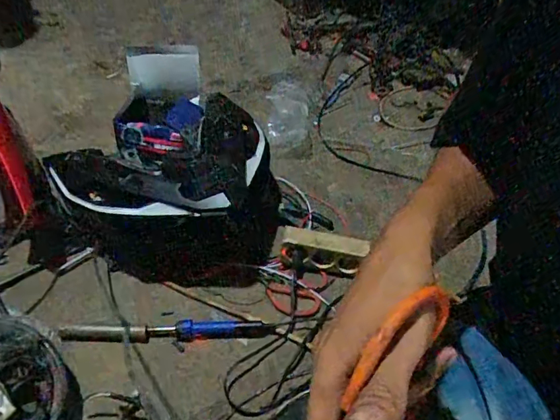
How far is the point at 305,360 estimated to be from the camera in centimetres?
70.0

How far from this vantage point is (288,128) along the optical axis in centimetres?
101.9

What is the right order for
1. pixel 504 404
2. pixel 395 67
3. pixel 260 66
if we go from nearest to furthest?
pixel 504 404 < pixel 395 67 < pixel 260 66

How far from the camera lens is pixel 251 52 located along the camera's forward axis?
4.089 ft

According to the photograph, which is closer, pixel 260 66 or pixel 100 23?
pixel 100 23

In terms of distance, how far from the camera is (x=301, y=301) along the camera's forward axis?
2.463 feet

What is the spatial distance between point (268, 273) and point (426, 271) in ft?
1.72

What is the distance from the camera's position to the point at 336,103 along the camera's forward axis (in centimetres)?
110.2

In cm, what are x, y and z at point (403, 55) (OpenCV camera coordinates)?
(32.2, -40.3, 118.7)

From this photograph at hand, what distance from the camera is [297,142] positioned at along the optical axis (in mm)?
1007

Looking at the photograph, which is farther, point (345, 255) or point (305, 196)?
point (305, 196)

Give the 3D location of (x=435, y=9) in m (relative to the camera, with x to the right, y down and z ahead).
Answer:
(0.419, -0.540, 1.225)

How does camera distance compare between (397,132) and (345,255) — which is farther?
(397,132)

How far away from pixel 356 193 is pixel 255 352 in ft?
1.30

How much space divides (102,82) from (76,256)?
593 mm

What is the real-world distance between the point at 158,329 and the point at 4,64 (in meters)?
0.82

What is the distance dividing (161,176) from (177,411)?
36.9 centimetres

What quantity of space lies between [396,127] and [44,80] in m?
0.87

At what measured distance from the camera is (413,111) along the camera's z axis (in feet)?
3.61

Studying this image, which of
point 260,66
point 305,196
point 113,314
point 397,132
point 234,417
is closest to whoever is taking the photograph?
point 234,417

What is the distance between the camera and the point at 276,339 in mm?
708

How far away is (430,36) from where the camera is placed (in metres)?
1.21

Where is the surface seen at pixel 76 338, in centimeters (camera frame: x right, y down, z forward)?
(-31.1, 19.6, 69.5)
